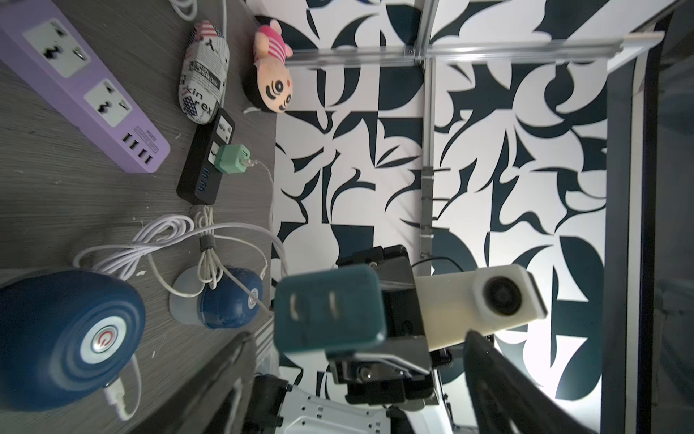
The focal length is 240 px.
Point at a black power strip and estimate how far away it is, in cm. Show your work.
Location: (206, 162)
Edge pixels: (193, 203), (222, 108)
Span in the image = √((222 - 193)² + (203 - 108)²) = 99 px
True span ≈ 16.3 cm
Depth = focal length × true span / span in the image = 240 × 16.3 / 99 = 39.5 cm
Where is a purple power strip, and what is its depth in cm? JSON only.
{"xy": [82, 86], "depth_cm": 22.6}
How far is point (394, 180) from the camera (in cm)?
74.5
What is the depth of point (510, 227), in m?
0.70
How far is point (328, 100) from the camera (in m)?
0.77
